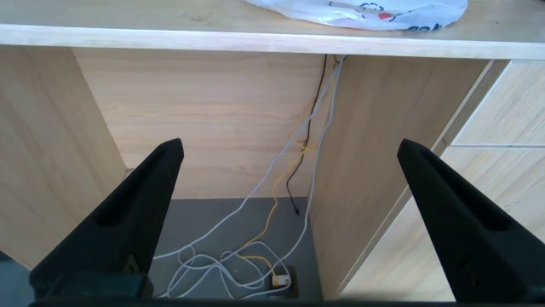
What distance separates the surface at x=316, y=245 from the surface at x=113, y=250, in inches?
~41.8 inches.

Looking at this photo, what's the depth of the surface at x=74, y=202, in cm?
~73.4 centimetres.

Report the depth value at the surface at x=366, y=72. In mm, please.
~637 millimetres.

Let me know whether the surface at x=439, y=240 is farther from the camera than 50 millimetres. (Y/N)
Y.

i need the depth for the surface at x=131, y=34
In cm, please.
~26.3 centimetres.

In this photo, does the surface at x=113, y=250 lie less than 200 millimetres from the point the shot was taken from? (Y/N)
Y.

